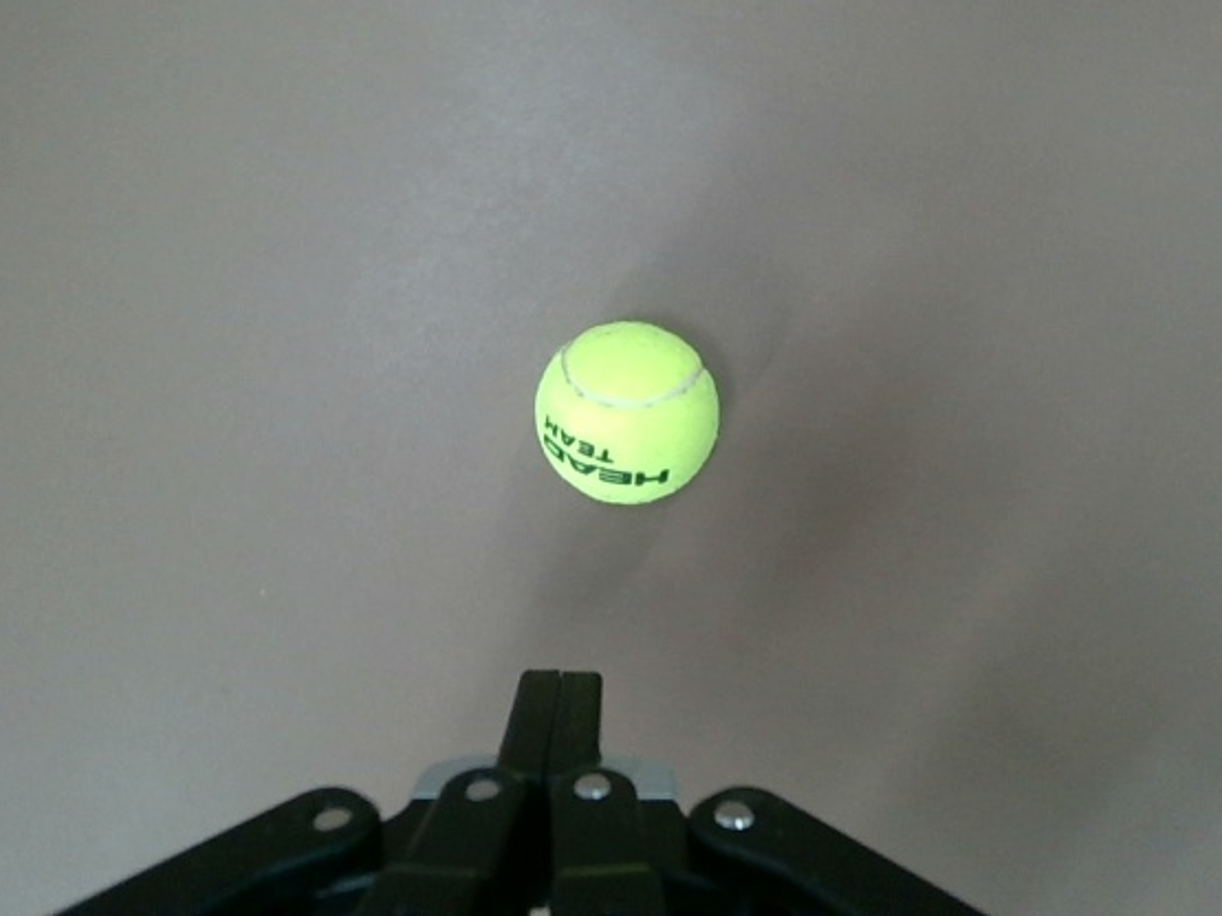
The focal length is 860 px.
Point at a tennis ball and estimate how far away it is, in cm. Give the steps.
Pixel: (628, 412)
Edge pixels: (564, 348), (693, 477)
Span in pixels = sqrt((693 - 564)**2 + (477 - 348)**2) = 182 px
Real span ~ 6.4 cm
Depth = focal length * real span / span in pixels = 860 * 6.4 / 182 = 30.2 cm
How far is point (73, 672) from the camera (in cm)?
35.6
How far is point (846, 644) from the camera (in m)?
0.352
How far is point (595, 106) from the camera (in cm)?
33.1
